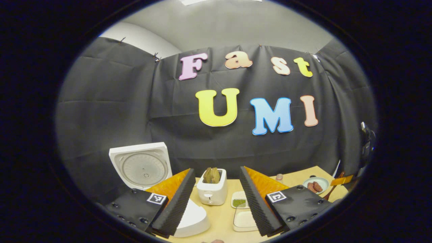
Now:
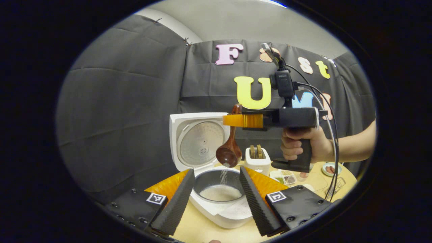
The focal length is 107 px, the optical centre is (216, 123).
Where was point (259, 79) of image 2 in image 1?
[223, 90]
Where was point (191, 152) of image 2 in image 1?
[136, 176]
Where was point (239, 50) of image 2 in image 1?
[203, 60]
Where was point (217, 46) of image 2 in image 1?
[181, 59]
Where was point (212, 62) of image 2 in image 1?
[176, 78]
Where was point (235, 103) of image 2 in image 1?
[197, 121]
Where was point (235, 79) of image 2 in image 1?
[197, 94]
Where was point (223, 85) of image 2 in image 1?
[185, 102]
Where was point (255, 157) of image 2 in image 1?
[208, 181]
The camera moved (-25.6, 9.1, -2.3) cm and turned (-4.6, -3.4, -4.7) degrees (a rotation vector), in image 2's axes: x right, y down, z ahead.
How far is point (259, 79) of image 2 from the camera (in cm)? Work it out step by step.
In image 1: (223, 90)
Lens distortion: too large to triangulate
Depth ~ 83.1 cm
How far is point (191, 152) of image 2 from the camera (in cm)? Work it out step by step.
In image 1: (136, 176)
Lens distortion: too large to triangulate
Depth ~ 36.5 cm
